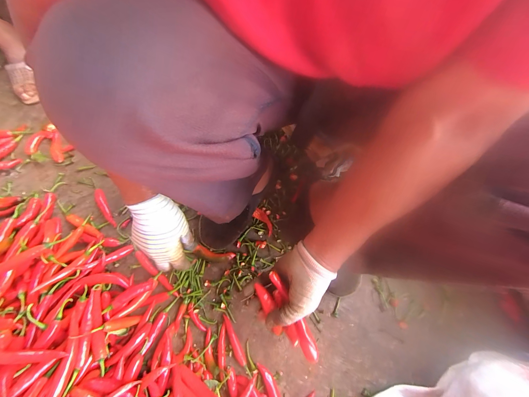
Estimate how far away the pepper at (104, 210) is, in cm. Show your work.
Edge pixels: (98, 188), (114, 227)
Physical span ≈ 9.7 cm
Span in the image = √((114 − 98)² + (227 − 188)²) = 42 px
Focal length ≈ 240 px
Depth = focal length × physical span / span in the image = 240 × 9.7 / 42 = 55.4 cm
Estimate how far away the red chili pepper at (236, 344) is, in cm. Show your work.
Edge pixels: (224, 313), (244, 368)
Physical span ≈ 11.2 cm
Span in the image = √((244 − 224)² + (368 − 313)²) = 59 px
Depth = focal length × physical span / span in the image = 240 × 11.2 / 59 = 45.6 cm
